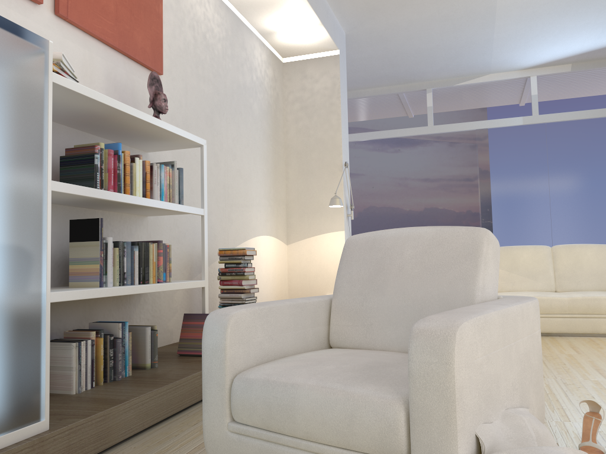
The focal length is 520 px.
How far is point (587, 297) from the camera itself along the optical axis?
15.5 ft

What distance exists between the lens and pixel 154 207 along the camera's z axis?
289 cm

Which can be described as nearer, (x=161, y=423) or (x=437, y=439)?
(x=437, y=439)

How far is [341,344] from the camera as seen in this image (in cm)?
211

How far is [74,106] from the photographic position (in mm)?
2565

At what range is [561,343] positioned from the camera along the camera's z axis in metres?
4.40

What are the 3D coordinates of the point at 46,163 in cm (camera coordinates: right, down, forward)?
(-92, -23, 188)

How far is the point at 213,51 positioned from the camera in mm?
4652

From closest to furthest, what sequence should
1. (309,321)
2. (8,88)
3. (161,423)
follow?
(8,88) < (309,321) < (161,423)

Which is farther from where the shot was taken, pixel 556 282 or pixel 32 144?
pixel 556 282

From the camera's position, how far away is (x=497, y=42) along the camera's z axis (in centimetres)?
695

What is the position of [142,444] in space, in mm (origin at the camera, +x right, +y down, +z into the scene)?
(-655, 889, 2140)

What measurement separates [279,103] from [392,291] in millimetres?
4583

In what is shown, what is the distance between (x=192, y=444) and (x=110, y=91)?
2.21 m

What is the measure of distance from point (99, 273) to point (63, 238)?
469 millimetres

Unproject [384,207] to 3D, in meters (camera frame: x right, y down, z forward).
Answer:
(2.12, -0.52, 13.65)

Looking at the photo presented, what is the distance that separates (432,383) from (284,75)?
18.4ft

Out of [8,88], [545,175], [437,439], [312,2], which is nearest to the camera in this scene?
[437,439]

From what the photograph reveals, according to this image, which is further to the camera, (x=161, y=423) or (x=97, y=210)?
(x=97, y=210)

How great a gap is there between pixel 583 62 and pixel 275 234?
541 centimetres

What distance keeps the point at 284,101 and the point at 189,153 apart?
2.49 meters

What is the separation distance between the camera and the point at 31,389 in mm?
1768

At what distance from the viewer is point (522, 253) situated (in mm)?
5520
